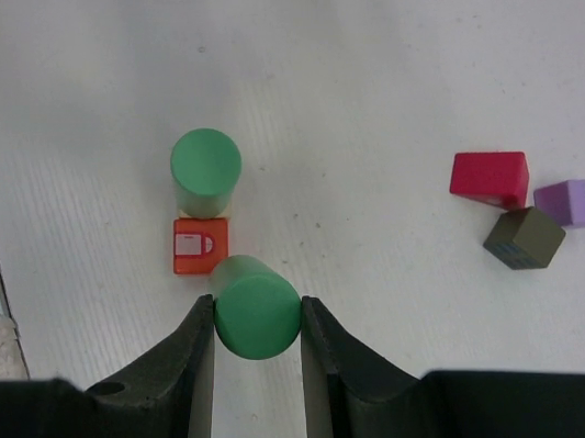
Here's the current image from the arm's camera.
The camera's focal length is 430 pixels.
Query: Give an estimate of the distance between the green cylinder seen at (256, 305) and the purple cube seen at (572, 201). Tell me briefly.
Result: Approximately 242 mm.
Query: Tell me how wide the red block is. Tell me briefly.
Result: Close to 47 mm.
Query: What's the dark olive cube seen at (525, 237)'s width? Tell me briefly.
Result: About 39 mm across.
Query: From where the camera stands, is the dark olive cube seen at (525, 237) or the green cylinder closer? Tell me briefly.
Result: The green cylinder is the nearer one.
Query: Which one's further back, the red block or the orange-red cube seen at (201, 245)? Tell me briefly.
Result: Probably the red block.
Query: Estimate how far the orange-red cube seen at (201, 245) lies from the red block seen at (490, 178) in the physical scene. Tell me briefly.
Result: roughly 189 mm
